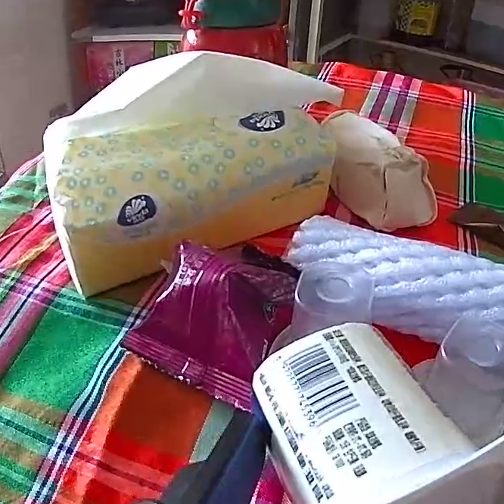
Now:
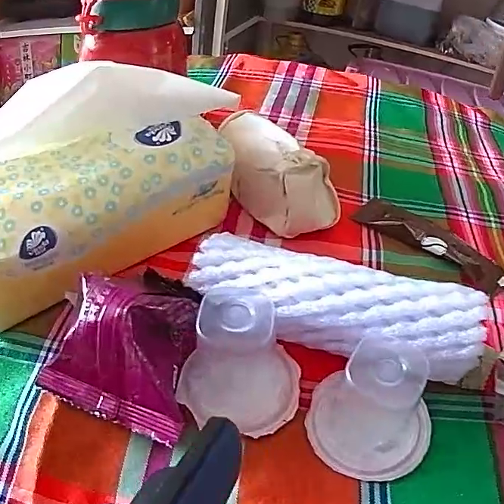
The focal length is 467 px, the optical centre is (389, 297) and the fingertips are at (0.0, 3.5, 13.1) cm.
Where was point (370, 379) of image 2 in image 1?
[464, 358]
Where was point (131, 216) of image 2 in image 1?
[232, 196]
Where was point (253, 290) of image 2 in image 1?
[353, 268]
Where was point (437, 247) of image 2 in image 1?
out of view
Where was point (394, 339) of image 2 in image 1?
[490, 323]
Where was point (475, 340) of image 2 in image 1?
out of view
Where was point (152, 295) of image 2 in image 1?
[251, 265]
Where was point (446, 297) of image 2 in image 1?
out of view
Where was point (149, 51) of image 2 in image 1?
[251, 49]
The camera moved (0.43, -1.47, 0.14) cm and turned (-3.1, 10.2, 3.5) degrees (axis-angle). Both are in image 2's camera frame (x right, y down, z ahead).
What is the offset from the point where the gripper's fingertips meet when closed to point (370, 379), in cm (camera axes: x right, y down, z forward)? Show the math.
Match in image 1: (464, 358)
Lens distortion: small
Corrected for the turn = (464, 358) rotated by (3.1, -10.2, -3.5) degrees = (383, 330)
Disparity in y = 330 − 379 = -49 px
Pixels from centre = 330 − 297 = 33 px
Depth = (focal length × move down − pixels from centre × move ahead) / disparity = (467 × (-1.47) − 33 × 0.14) / (-49) = (-686.49 − 4.62) / (-49) = -691.11 / (-49) = 14.1 cm
Right of the camera = (x − centre x) × depth / focal length = (370 − 389) × 14.1 / 467 = -0.6 cm
Down from the camera = (y − centre y) × depth / focal length = (379 − 297) × 14.1 / 467 = 2.5 cm
From the fingertips = (right, down, depth) − fingertips = (-0.6, 2.5, 14.1) − (0.0, 3.5, 13.1) = (-0.6, -1.0, 1.0) cm
Between the fingers? maybe
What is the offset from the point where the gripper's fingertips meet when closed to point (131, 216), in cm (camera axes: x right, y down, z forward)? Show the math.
Match in image 1: (232, 196)
Lens distortion: too large to triangulate
Depth by eye ≈ 17.3 cm
Right of the camera ≈ -10.9 cm
Down from the camera ≈ -3.4 cm
From the fingertips = (right, down, depth) − fingertips = (-10.9, -3.4, 17.3) − (0.0, 3.5, 13.1) = (-10.9, -6.9, 4.2) cm
Between the fingers? no
